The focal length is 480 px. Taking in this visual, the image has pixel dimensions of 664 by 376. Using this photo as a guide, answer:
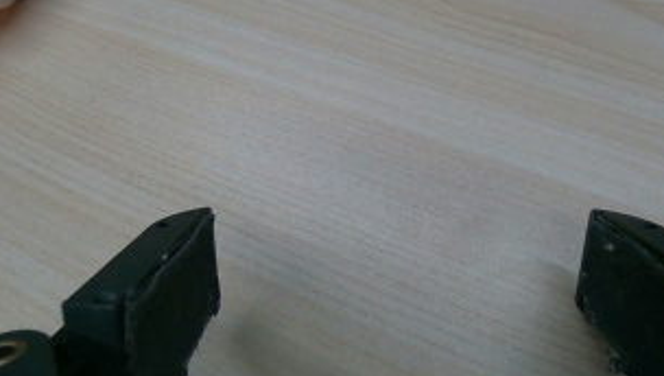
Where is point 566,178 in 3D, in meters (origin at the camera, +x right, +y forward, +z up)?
(0.059, 0.116, 0.002)

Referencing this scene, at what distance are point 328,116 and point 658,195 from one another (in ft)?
0.282

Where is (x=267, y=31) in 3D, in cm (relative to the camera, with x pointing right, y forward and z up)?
(-2.1, 15.6, 5.0)

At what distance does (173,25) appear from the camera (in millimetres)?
163

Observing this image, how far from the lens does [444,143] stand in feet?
0.412

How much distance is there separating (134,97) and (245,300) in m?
0.077

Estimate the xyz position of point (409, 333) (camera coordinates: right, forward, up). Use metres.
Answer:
(0.017, 0.102, -0.032)

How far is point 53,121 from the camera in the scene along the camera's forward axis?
0.148 meters

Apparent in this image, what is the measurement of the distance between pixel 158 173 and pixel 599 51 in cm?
13.0

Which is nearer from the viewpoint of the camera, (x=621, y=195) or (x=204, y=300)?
(x=204, y=300)

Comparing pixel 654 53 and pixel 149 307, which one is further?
pixel 654 53

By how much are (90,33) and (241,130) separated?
0.073 metres

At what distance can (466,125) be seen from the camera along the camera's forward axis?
0.127m

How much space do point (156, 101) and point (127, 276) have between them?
92 mm

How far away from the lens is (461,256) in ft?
0.358

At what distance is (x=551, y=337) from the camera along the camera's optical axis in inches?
3.84

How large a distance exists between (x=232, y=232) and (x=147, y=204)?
0.086 feet

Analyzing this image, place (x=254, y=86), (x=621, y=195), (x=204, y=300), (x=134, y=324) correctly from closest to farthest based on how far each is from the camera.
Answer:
1. (x=134, y=324)
2. (x=204, y=300)
3. (x=621, y=195)
4. (x=254, y=86)

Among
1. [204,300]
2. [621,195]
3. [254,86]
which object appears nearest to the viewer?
[204,300]

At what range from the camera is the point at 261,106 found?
140 mm

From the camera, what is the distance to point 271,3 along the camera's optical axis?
162mm

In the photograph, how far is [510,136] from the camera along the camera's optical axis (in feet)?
0.407
